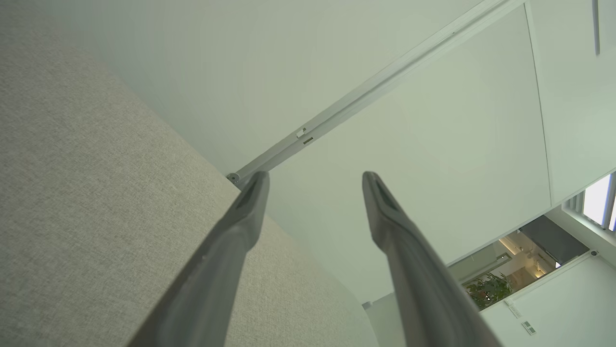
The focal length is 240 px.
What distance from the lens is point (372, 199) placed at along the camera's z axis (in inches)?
3.59

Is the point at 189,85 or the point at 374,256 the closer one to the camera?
the point at 189,85

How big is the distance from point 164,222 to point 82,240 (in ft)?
0.261

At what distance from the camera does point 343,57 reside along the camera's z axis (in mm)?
635

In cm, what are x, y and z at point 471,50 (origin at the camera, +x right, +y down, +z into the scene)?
(48.0, -34.2, 68.2)

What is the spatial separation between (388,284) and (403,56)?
102.0cm

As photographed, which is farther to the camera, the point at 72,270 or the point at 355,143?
the point at 355,143

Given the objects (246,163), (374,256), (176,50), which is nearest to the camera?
(176,50)

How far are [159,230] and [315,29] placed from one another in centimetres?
57.0

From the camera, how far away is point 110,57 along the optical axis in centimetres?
55.3

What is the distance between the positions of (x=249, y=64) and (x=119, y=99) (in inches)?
14.35

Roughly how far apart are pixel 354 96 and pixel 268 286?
0.553 meters

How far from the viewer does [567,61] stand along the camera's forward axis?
73.9 cm

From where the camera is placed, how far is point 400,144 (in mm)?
796

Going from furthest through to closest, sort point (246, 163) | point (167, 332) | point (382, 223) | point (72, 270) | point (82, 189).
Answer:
point (246, 163) > point (82, 189) > point (72, 270) > point (382, 223) > point (167, 332)

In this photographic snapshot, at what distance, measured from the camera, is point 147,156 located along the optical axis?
0.285 meters

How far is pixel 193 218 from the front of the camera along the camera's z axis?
0.953 ft

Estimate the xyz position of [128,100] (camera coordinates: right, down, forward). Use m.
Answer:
(-0.248, -0.090, 0.318)

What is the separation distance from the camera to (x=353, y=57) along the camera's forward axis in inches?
25.16

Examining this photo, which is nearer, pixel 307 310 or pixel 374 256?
pixel 307 310

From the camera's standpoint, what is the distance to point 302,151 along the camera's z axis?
76.3cm

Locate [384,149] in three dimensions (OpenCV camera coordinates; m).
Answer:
(0.256, -0.056, 0.796)

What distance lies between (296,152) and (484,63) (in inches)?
25.17
